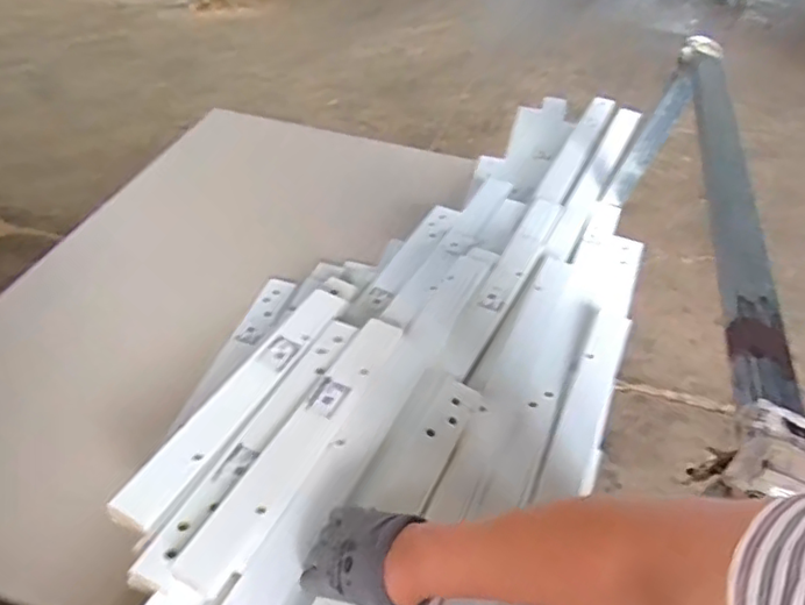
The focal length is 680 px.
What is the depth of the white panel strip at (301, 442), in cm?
78.2
